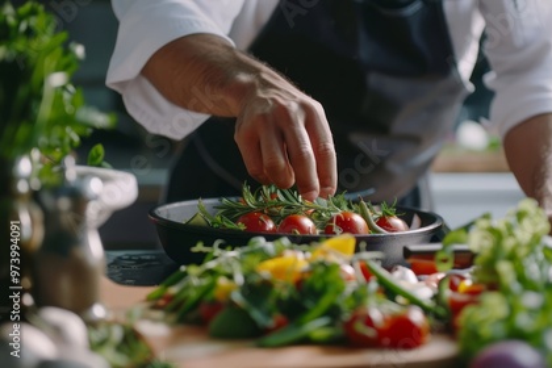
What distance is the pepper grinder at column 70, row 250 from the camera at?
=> Roughly 1.08 m
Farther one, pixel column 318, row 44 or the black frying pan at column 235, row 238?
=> Pixel column 318, row 44
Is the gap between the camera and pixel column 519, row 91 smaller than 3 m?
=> Yes
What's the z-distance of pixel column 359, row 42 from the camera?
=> Roughly 1.99 m
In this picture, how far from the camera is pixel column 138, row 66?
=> Roughly 1.73 m
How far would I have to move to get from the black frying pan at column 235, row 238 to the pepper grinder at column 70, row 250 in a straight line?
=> Roughly 0.28 m
